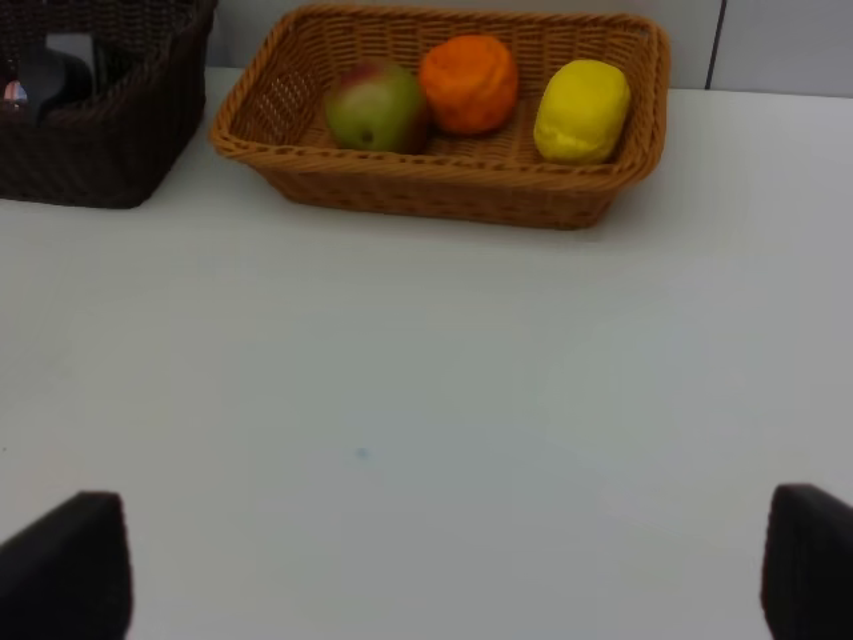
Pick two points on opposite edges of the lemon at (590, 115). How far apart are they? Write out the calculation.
Actual span ≈ 5.7 cm
Opposite edges: (541, 101), (623, 125)
Apparent span = √((623 - 541)² + (125 - 101)²) = 85 px
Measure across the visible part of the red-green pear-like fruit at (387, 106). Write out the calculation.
Actual span ≈ 7.3 cm
Opposite edges: (324, 102), (426, 109)
Apparent span = √((426 - 324)² + (109 - 102)²) = 102 px
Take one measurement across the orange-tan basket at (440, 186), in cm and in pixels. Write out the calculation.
Actual span ≈ 29.8 cm
Opposite edges: (221, 106), (666, 125)
Apparent span = √((666 - 221)² + (125 - 106)²) = 445 px
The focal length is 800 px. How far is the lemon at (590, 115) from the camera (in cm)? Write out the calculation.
Depth = focal length × actual span / apparent span = 800 × 5.7 / 85 = 53.6 cm
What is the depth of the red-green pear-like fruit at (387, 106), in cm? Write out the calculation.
Depth = focal length × actual span / apparent span = 800 × 7.3 / 102 = 57.3 cm
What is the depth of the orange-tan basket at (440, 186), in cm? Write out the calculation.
Depth = focal length × actual span / apparent span = 800 × 29.8 / 445 = 53.6 cm
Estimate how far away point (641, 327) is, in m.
0.486
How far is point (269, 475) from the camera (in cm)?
43.9
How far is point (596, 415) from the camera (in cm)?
44.6
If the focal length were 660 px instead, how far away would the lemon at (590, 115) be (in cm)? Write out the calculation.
Depth = focal length × actual span / apparent span = 660 × 5.7 / 85 = 44.3 cm
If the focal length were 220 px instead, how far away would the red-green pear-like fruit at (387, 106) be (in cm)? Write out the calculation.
Depth = focal length × actual span / apparent span = 220 × 7.3 / 102 = 15.7 cm
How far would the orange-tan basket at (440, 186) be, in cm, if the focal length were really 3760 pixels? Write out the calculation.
Depth = focal length × actual span / apparent span = 3760 × 29.8 / 445 = 251.8 cm
